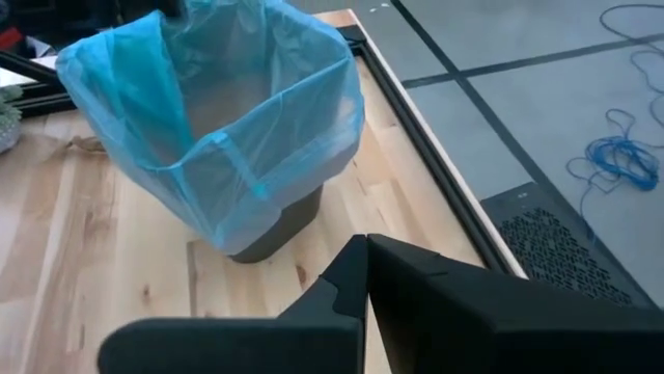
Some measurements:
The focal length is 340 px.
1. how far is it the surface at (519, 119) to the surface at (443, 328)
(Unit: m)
2.04m
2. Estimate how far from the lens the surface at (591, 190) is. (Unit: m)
1.52m
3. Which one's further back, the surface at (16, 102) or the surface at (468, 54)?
The surface at (468, 54)
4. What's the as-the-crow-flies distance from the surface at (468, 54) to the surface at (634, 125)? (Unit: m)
0.98m
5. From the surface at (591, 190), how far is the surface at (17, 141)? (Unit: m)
1.96m
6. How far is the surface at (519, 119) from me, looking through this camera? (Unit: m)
1.79m
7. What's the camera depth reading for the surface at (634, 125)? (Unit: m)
1.77m
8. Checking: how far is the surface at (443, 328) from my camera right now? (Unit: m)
0.05m
